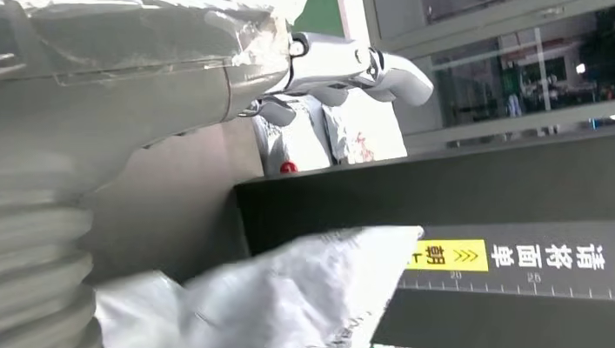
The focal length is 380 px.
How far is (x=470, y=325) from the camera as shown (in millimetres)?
261

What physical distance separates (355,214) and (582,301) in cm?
15.6

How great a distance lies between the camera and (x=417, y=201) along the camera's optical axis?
263 mm

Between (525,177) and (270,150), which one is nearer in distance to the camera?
(525,177)

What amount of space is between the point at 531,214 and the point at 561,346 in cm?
8.9

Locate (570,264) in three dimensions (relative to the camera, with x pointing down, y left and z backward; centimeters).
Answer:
(5.5, -15.9, -21.8)

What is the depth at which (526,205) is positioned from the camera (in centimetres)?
22.5

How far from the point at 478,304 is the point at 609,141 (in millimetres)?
132

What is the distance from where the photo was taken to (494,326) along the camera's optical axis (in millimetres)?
252

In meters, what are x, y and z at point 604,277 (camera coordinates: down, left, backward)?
(0.061, -0.175, -0.210)

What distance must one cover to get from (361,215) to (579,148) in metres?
0.150

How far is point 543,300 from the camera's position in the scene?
0.759 feet

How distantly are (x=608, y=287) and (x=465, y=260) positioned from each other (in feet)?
0.264

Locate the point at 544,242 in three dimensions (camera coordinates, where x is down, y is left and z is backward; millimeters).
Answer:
(42, -146, -223)

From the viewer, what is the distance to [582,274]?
216 mm

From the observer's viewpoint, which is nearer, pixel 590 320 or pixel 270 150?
pixel 590 320

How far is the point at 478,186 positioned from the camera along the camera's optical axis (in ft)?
0.783

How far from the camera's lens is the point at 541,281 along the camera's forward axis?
229 mm

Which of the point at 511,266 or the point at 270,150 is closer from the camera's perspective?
the point at 511,266

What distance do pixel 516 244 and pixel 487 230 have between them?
19 mm

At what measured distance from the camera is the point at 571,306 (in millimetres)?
223
